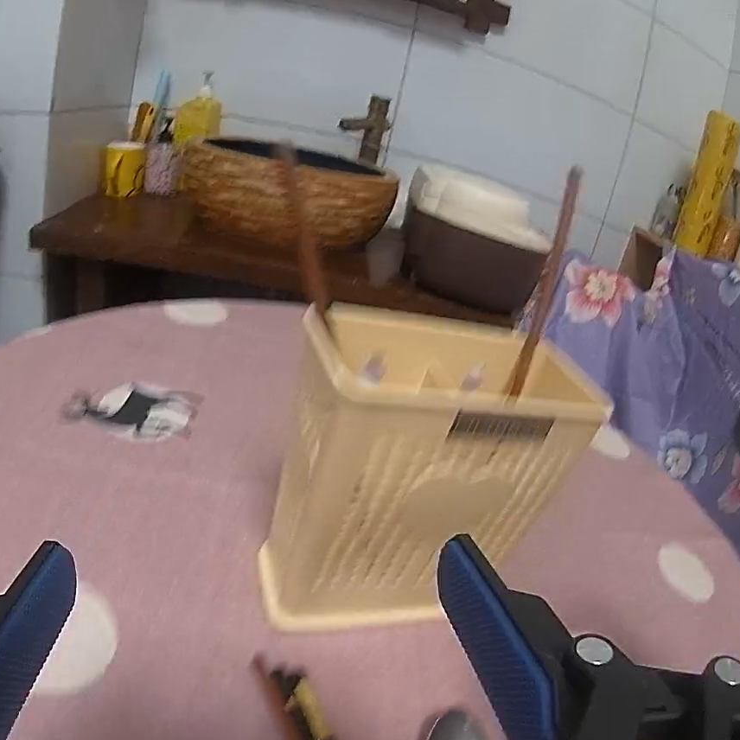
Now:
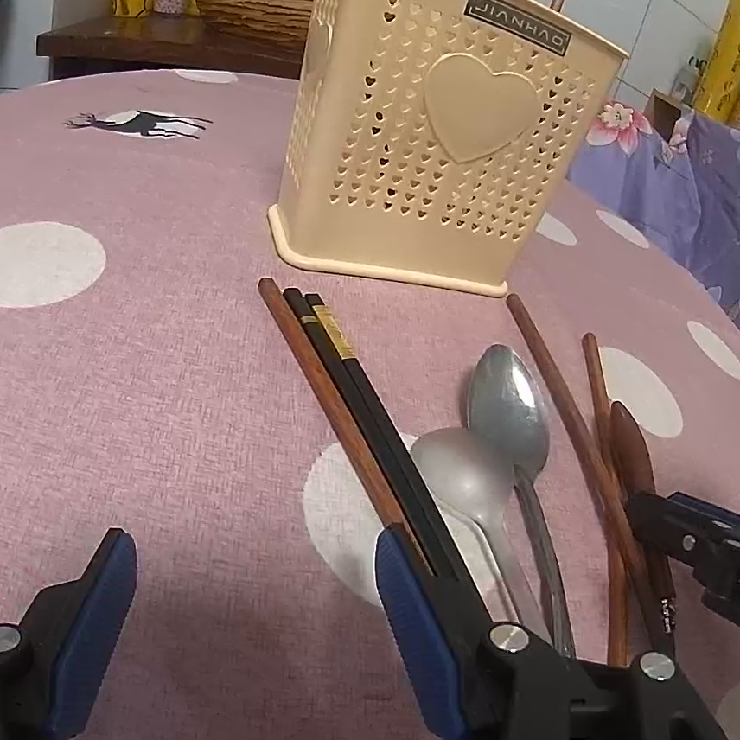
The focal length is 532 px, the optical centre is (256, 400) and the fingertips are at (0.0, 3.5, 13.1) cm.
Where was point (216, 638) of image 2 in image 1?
out of view
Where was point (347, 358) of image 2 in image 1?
out of view
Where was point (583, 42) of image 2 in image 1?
[564, 426]
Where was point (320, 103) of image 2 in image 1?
[306, 509]
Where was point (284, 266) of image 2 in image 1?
[273, 632]
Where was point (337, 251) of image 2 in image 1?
[321, 610]
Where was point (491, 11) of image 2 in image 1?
[472, 427]
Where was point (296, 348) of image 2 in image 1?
[281, 733]
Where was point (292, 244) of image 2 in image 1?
[280, 604]
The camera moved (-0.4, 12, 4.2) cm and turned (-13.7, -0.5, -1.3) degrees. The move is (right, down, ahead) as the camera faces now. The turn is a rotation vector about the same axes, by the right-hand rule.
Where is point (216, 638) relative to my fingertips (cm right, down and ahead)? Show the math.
Same point in image 1: out of view, so can't triangulate
Estimated depth ≈ 12.5 cm
Right of the camera ≈ -1.0 cm
Down from the camera ≈ 6.0 cm
From the fingertips = (right, down, depth) − fingertips = (-1.0, 6.0, 12.5) − (0.0, 3.5, 13.1) = (-1.0, 2.5, -0.6) cm
Is that point where the fingertips would close? no
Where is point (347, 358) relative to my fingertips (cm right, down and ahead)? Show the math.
Same point in image 1: out of view, so can't triangulate
Estimated depth ≈ 19.9 cm
Right of the camera = (x − centre x) × depth / focal length = (347 − 256) × 19.9 / 532 = 3.4 cm
Down from the camera = (y − centre y) × depth / focal length = (358 − 400) × 19.9 / 532 = -1.6 cm
From the fingertips = (right, down, depth) − fingertips = (3.4, -1.6, 19.9) − (0.0, 3.5, 13.1) = (3.4, -5.1, 6.8) cm
Is that point where the fingertips would close? no
